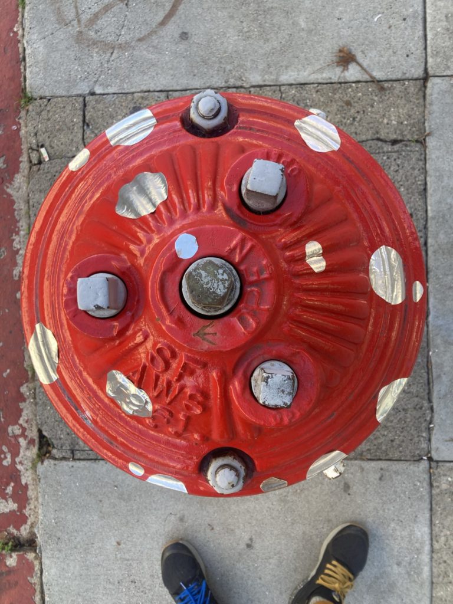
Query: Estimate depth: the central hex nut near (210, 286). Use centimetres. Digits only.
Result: 50.1
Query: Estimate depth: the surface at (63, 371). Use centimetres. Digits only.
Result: 66.5
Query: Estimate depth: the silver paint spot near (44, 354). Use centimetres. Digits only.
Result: 67.4
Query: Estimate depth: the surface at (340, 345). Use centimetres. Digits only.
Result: 60.9
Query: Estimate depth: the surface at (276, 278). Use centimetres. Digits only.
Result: 56.5
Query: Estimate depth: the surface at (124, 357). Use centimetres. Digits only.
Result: 60.4
